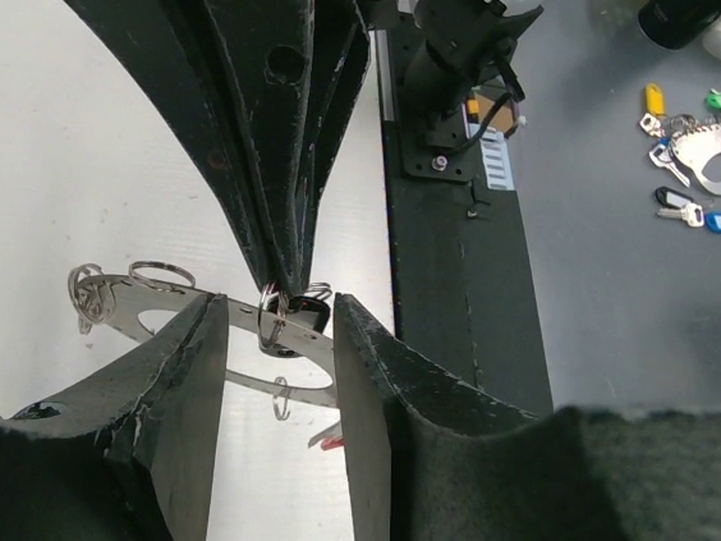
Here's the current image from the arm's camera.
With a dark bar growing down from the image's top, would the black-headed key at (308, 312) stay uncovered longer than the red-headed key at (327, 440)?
No.
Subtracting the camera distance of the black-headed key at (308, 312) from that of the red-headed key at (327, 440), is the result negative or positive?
Positive.
